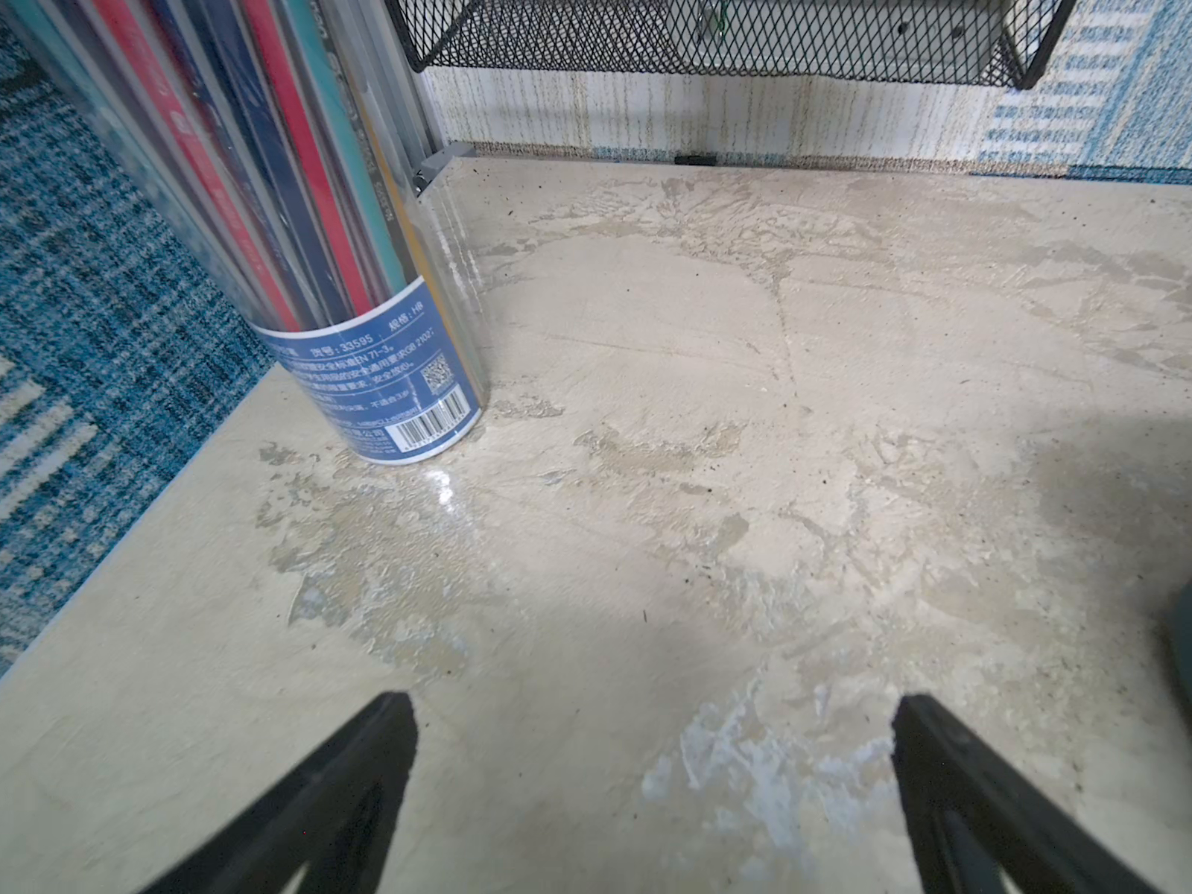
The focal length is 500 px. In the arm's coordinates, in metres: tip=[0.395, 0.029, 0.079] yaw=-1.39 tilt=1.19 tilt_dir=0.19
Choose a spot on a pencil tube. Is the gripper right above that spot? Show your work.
Pencil tube: at (337, 233)
Spot straight below the gripper: (678, 780)
Gap right in the picture ≈ -0.101 m
Gap up in the picture ≈ 0.123 m
Picture right, in the arm's axes = (cos(yaw), sin(yaw)) = (cos(-1.39), sin(-1.39)) = (0.180, -0.984)
Picture up, in the arm's axes = (-sin(yaw), cos(yaw)) = (0.984, 0.180)
Move = gap right × picture right + gap up × picture up = -0.101 × (0.180, -0.984) + 0.123 × (0.984, 0.180) = (0.103, 0.122) m
New position = tip + move = (0.395, 0.029) + (0.103, 0.122) = (0.498, 0.151) m
Distance to move = √(0.103² + 0.122²) = 0.160 m
Lined up (within 0.02 m)? 0.160 ≥ 0.02, so no
